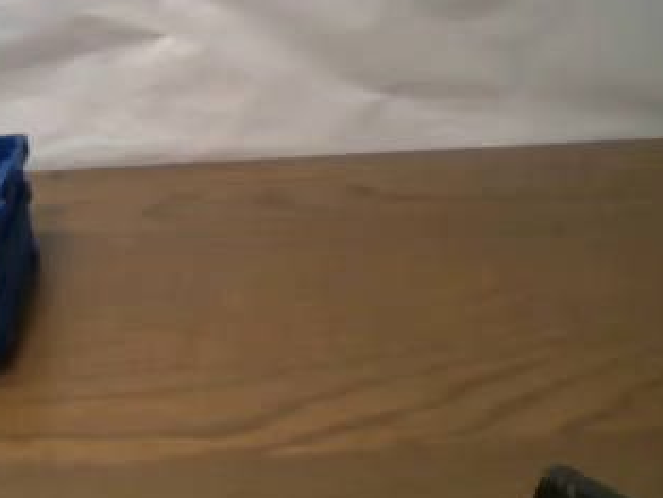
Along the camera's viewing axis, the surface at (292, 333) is 40.8 centimeters out.
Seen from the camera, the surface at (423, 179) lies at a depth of 60.6 centimeters.
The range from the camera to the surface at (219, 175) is 59.3 centimeters.
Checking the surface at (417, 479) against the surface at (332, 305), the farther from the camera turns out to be the surface at (332, 305).
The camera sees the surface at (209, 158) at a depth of 60.4 centimeters.
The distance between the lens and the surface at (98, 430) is 32.7 centimeters.
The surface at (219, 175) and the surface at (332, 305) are 20.9 centimeters apart.
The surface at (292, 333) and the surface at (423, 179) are 24.6 centimeters apart.
